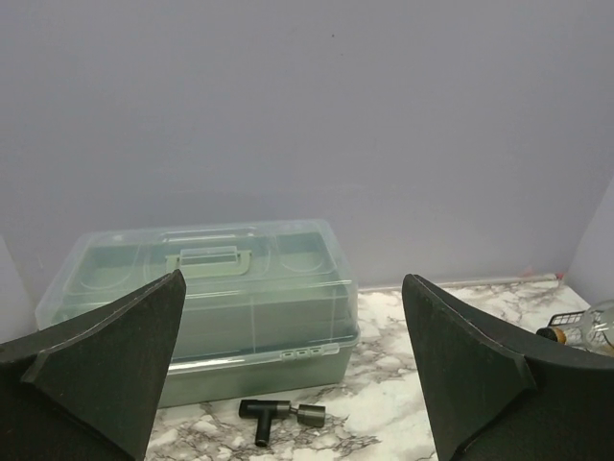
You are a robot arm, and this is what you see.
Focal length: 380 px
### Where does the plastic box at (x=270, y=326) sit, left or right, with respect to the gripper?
Left.

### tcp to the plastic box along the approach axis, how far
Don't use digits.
Fifteen centimetres.

